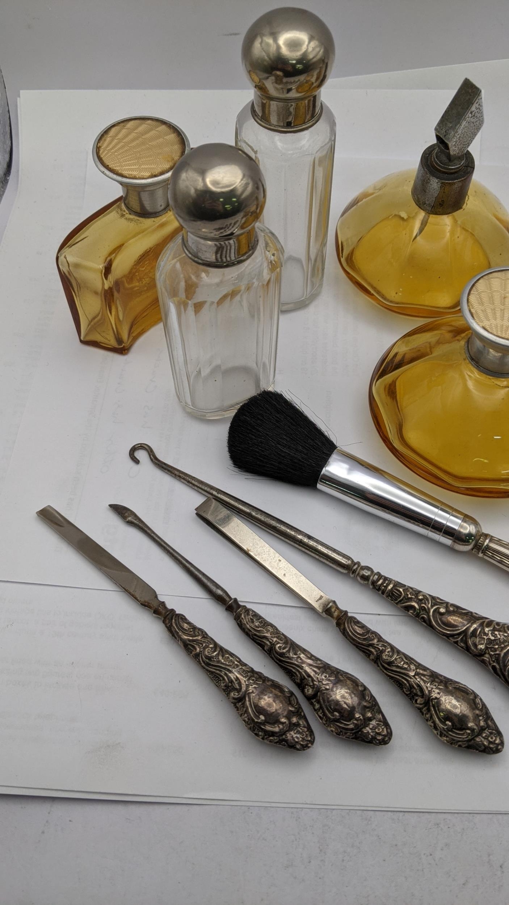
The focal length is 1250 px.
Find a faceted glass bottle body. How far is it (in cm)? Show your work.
Pixel: (295, 197)
Edge pixels: (250, 103), (306, 304)
Apparent span = √((306 - 250)² + (304 - 103)²) = 209 px
True span ≈ 9.2 cm
Distance from the camera = focal length × true span / apparent span = 1250 × 9.2 / 209 = 55.0 cm
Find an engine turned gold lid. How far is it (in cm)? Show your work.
Pixel: (141, 160)
Edge pixels: (133, 117), (150, 215)
Apparent span = √((150 - 133)² + (215 - 117)²) = 99 px
True span ≈ 4.1 cm
Distance from the camera = focal length × true span / apparent span = 1250 × 4.1 / 99 = 51.8 cm
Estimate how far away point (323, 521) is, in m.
0.524
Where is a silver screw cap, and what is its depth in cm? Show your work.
Pixel: (288, 67)
Edge pixels: (285, 130), (290, 6)
Apparent span = √((290 - 285)² + (130 - 6)²) = 124 px
True span ≈ 4.8 cm
Distance from the camera = focal length × true span / apparent span = 1250 × 4.8 / 124 = 48.4 cm
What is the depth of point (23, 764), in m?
0.473
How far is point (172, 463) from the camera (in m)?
0.541
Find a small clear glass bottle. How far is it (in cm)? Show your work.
Pixel: (293, 139)
Edge pixels: (282, 9), (301, 305)
Apparent span = √((301 - 282)² + (305 - 9)²) = 297 px
True span ≈ 12.6 cm
Distance from the camera = focal length × true span / apparent span = 1250 × 12.6 / 297 = 53.0 cm
